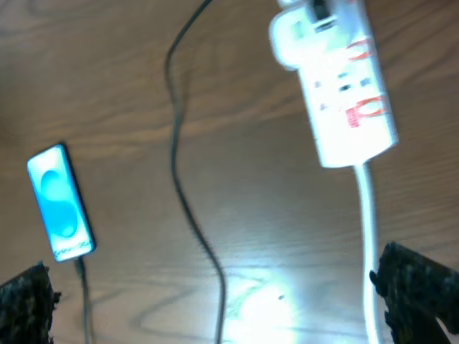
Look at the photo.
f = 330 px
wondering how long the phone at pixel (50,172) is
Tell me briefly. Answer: The object referred to as the phone at pixel (50,172) is roughly 15.7 centimeters long.
